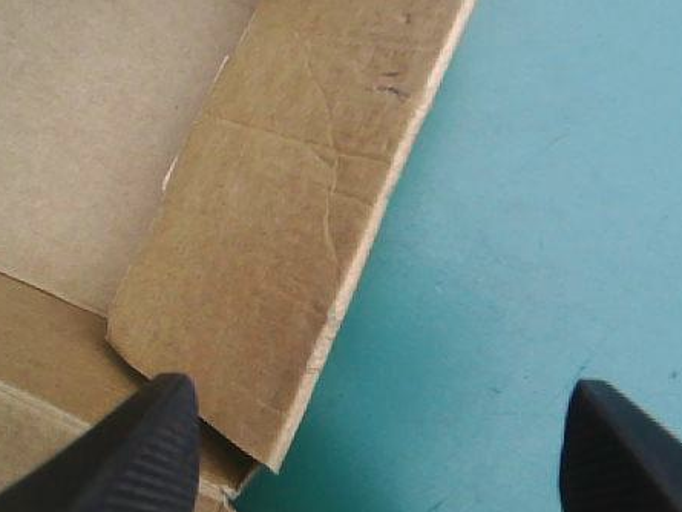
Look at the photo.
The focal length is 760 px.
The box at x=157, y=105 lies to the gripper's left.
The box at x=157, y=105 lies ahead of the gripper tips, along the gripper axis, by 209 mm.
